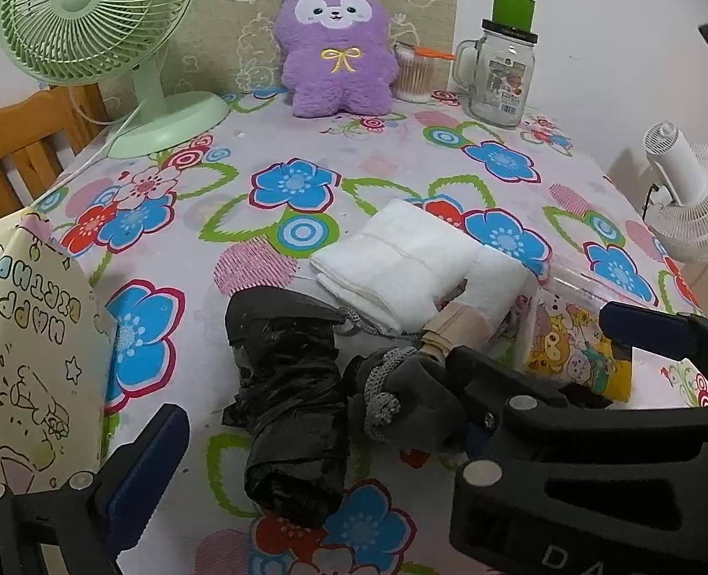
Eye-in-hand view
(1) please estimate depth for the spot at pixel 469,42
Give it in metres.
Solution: About 0.347 metres.
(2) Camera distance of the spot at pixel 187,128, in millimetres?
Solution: Roughly 341 millimetres.
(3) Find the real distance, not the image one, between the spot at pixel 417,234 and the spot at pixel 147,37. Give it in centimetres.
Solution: Looks like 30.7 centimetres.
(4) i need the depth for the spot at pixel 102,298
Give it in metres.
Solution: Maybe 0.192 metres.
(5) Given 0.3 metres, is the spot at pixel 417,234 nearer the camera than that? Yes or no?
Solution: Yes.
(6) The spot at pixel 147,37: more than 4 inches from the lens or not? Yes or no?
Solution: Yes.
